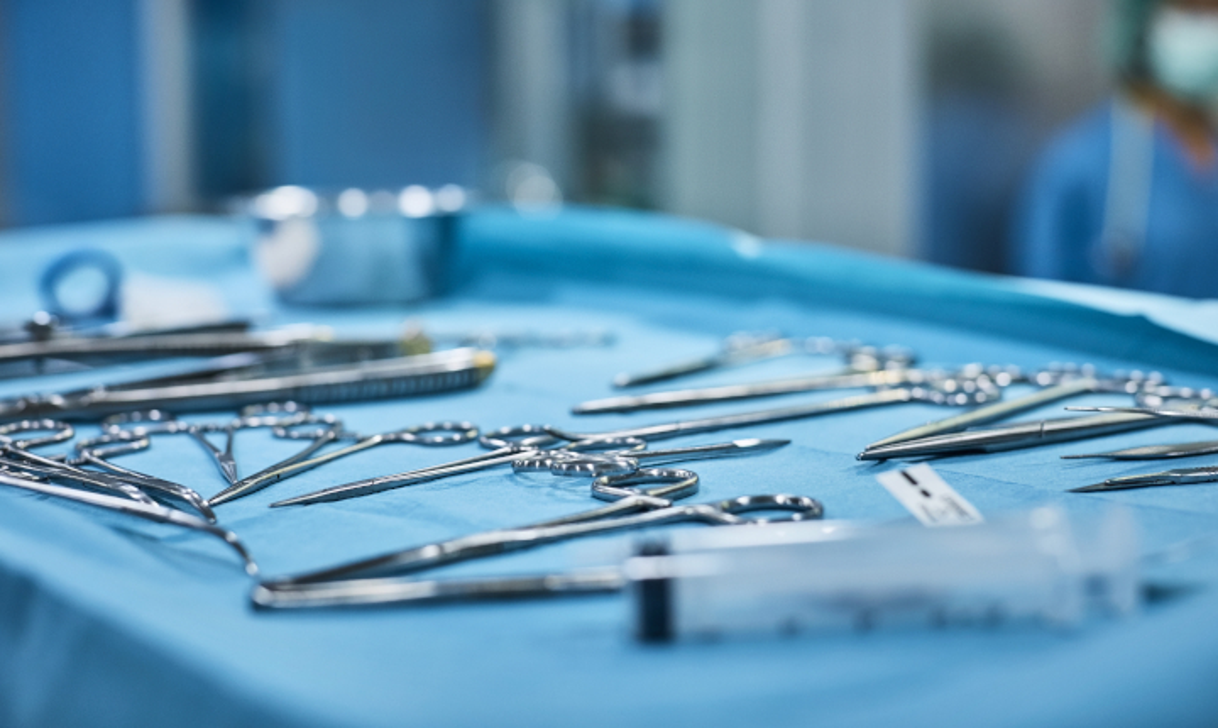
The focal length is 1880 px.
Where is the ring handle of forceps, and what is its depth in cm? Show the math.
Position in the image: (586, 457)
Edge pixels: (513, 466), (645, 449)
Span in the image = sqrt((645 - 513)**2 + (466 - 449)**2) = 133 px
Physical span ~ 3.9 cm
Distance from the camera = focal length * physical span / span in the image = 1880 * 3.9 / 133 = 55.1 cm
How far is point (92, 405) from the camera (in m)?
0.641
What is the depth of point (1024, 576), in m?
0.418
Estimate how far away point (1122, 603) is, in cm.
42.3
